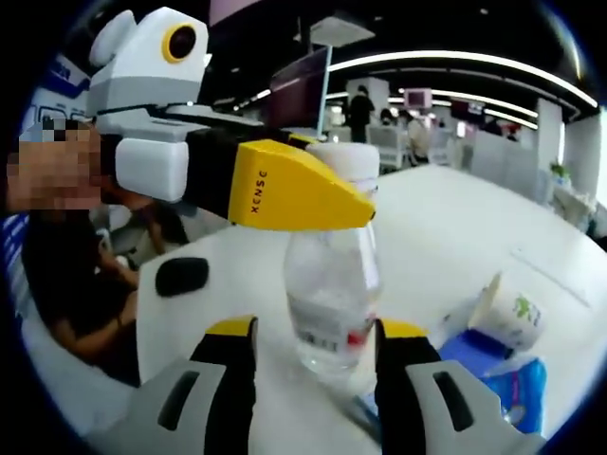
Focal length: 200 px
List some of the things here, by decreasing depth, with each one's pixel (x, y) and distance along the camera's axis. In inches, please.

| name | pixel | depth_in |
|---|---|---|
| computer monitor | [418, 99] | 91.3 |
| white chair | [436, 156] | 88.1 |
| white chair | [388, 139] | 83.3 |
| computer monitor | [297, 99] | 17.8 |
| black computer mouse | [176, 276] | 9.5 |

